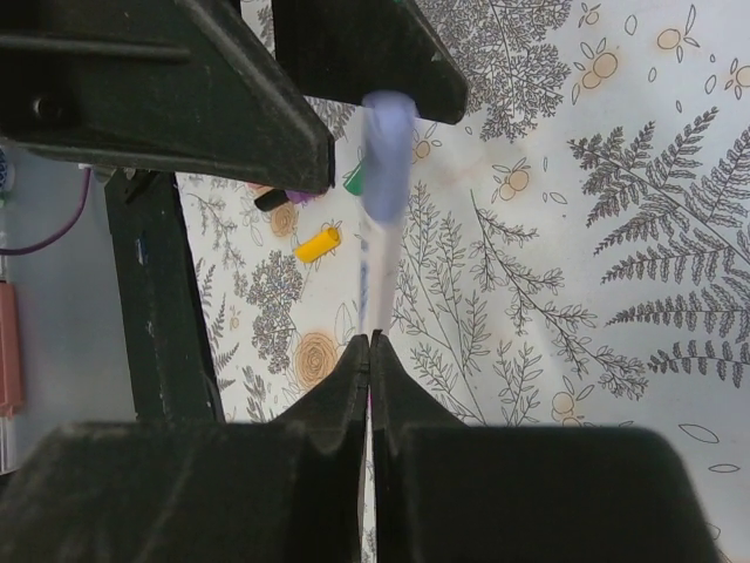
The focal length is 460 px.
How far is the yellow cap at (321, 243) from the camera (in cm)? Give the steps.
Actual size ≈ 3.1 cm
Endpoints: (299, 258), (338, 233)
Size in the image = √((338 − 299)² + (258 − 233)²) = 46 px
Distance = focal length × actual size / size in the image = 460 × 3.1 / 46 = 31.0 cm
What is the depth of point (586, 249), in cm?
20.0
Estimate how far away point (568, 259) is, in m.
0.20
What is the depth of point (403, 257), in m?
0.26
